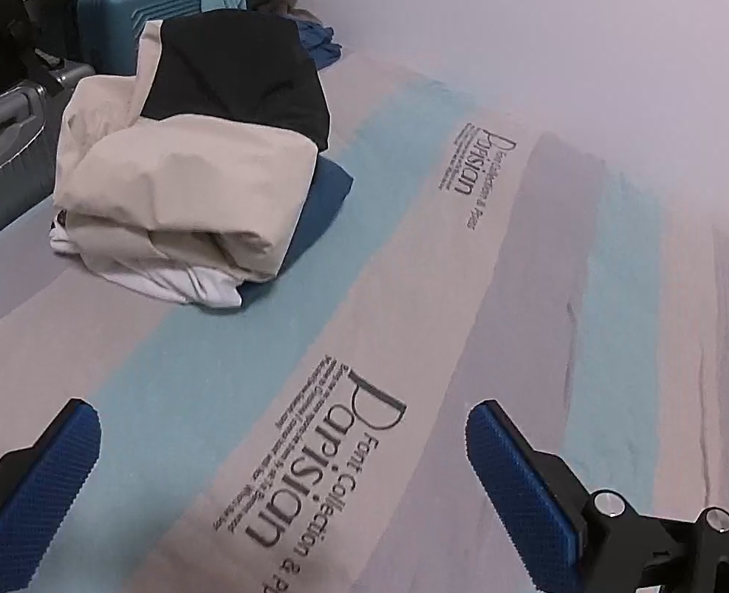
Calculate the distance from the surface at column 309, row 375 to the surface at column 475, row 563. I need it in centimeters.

25.4 cm

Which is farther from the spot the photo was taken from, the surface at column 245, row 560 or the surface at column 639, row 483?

the surface at column 639, row 483

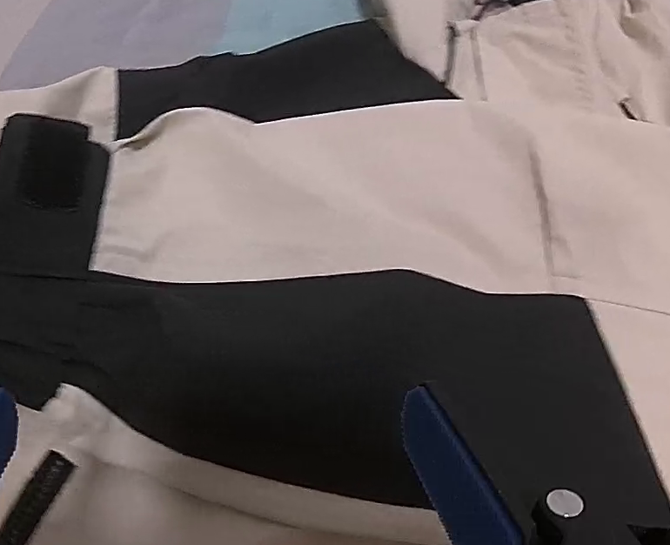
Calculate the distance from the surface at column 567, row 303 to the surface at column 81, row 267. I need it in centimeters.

18.8 cm

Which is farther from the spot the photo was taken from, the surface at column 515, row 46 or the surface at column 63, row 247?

the surface at column 515, row 46

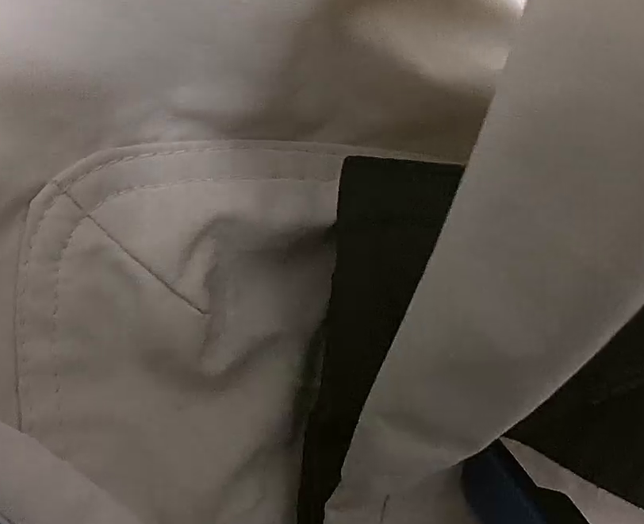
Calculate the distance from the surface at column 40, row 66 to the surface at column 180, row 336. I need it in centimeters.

7.2 cm

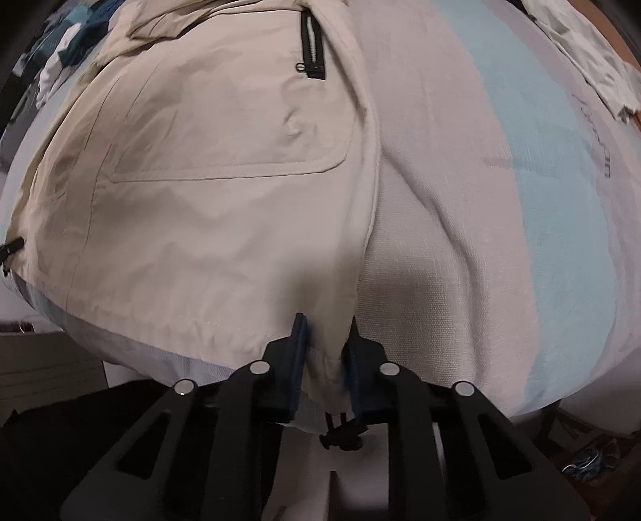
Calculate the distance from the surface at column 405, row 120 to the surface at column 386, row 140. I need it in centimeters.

2.6 cm

